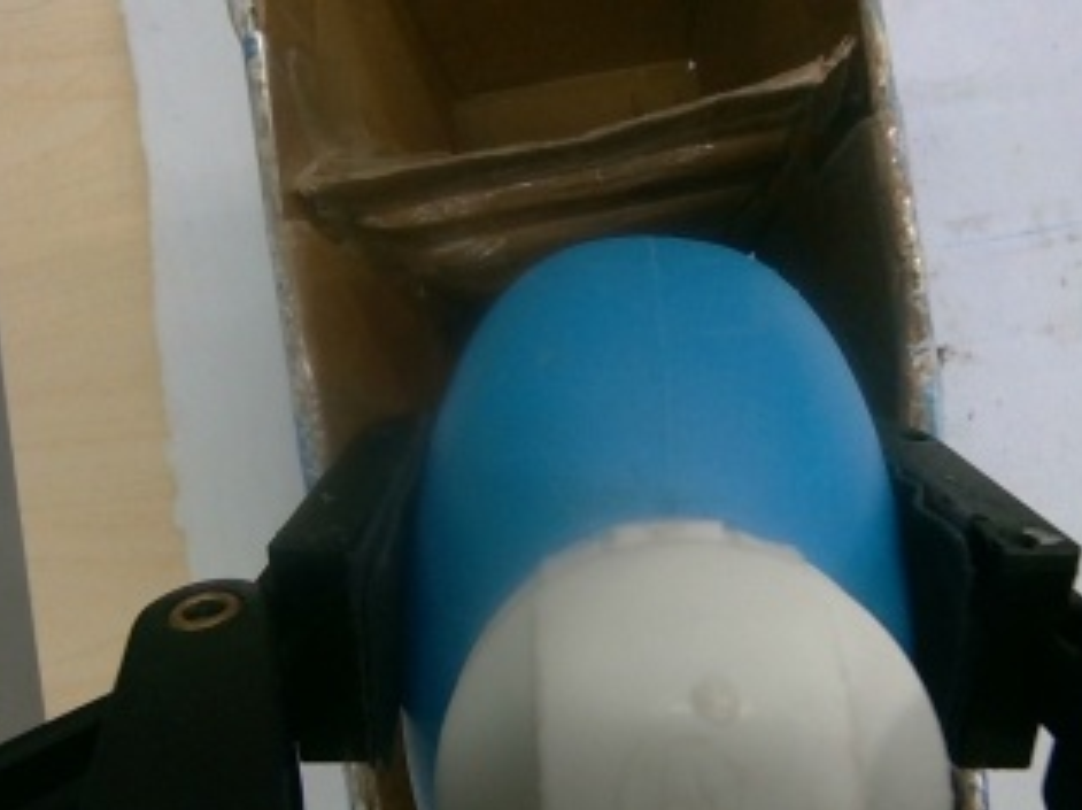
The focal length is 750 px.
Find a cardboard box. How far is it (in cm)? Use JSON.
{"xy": [487, 129], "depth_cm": 29.2}
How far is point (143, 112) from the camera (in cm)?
32.0
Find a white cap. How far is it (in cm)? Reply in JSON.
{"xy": [690, 694], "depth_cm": 5.2}
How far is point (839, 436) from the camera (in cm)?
8.1
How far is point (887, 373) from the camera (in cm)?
12.1
